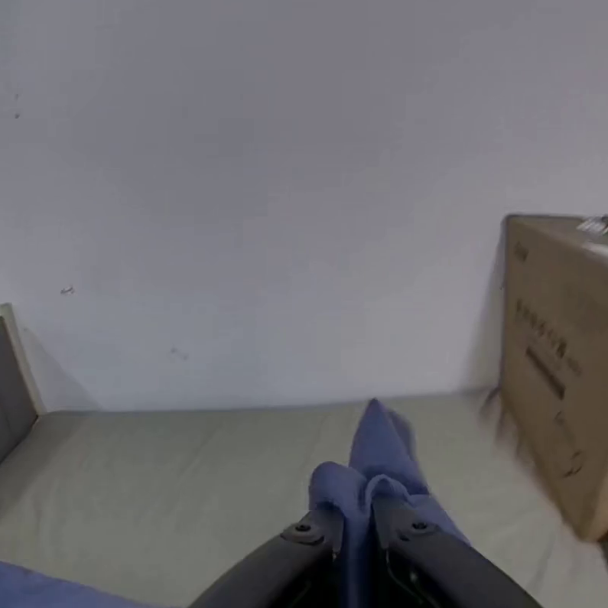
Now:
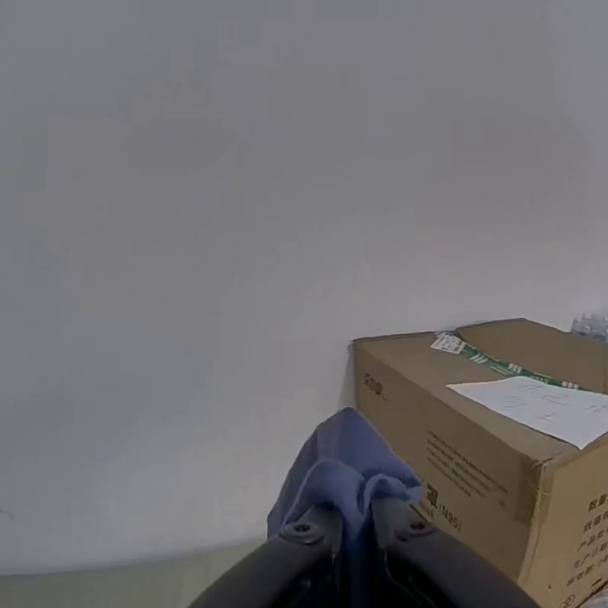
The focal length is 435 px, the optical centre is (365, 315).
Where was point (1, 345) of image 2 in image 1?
[192, 202]
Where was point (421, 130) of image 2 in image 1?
[569, 28]
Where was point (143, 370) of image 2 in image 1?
[316, 225]
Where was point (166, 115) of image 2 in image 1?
[339, 13]
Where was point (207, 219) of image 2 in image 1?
[378, 98]
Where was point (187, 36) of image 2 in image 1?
out of view
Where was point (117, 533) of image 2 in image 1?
[274, 375]
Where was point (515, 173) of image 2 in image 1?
out of view
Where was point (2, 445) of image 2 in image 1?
[183, 289]
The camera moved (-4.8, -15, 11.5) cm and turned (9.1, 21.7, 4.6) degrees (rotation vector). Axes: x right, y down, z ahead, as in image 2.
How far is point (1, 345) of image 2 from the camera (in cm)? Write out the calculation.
In image 1: (192, 202)
Lens distortion: too large to triangulate
Depth by eye ≈ 69.6 cm
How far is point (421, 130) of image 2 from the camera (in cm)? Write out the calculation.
In image 1: (569, 28)
Lens distortion: too large to triangulate
Depth by eye ≈ 97.8 cm
